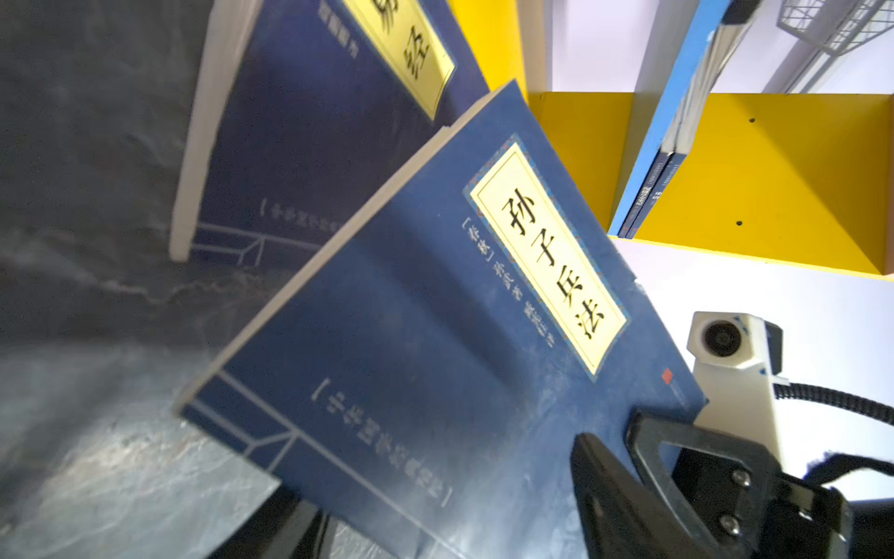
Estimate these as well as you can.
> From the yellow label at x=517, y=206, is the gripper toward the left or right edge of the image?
left
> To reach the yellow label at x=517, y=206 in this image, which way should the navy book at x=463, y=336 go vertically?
up
